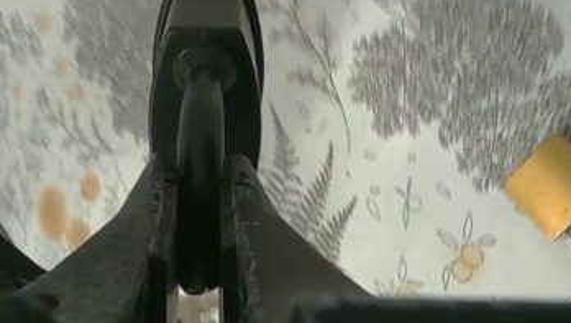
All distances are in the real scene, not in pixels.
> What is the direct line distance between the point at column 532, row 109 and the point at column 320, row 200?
~4.3 inches.
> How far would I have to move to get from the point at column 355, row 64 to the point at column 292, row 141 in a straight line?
~2.0 inches.
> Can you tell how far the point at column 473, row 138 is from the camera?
~11.6 inches.
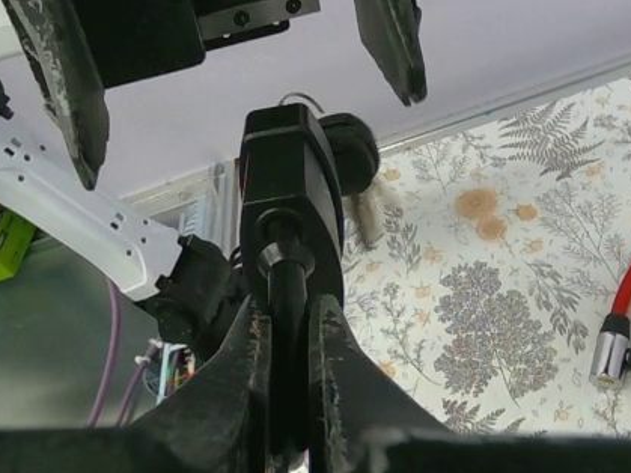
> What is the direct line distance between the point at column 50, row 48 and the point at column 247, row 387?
~5.0 inches.
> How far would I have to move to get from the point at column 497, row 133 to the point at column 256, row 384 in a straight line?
~28.3 inches.
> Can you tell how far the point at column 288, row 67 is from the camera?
~32.3 inches.
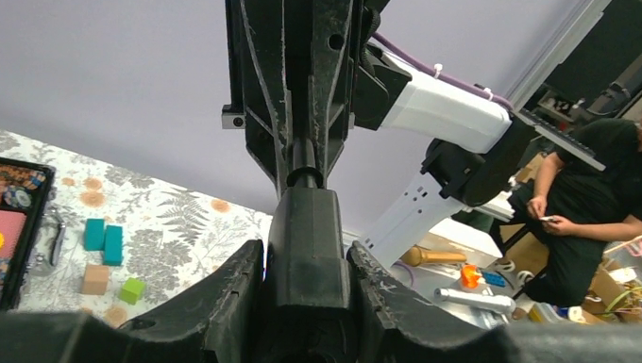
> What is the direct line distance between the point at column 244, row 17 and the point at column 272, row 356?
~6.1 inches.
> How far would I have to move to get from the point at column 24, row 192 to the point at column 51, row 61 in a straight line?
~9.8 inches.
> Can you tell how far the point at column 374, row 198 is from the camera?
~37.3 inches.
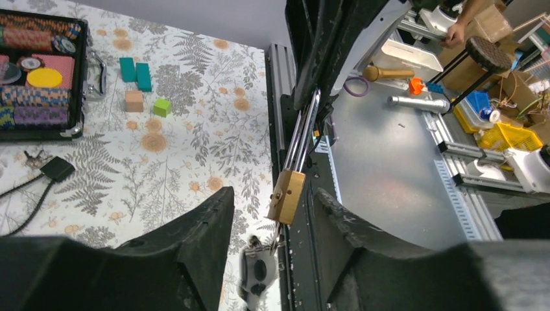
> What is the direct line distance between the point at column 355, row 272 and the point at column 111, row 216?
~18.3 inches.
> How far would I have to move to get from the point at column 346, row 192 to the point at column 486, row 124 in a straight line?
~95.9 inches.
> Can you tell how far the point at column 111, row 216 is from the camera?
~17.1 inches.
